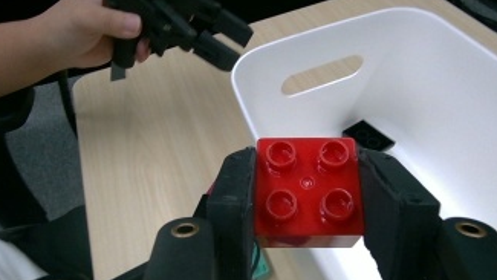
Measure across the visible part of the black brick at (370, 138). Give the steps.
Physical span: about 4.4 cm
Endpoints: (352, 126), (386, 149)
Apparent span = sqrt((386 - 352)^2 + (149 - 126)^2) = 41 px
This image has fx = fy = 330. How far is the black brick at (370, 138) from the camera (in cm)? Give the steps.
Depth = focal length * physical span / apparent span = 330 * 4.4 / 41 = 35.4 cm
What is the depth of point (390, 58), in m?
0.31
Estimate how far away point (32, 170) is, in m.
1.16
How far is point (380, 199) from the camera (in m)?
0.09
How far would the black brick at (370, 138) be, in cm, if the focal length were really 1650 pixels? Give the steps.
Depth = focal length * physical span / apparent span = 1650 * 4.4 / 41 = 177.1 cm
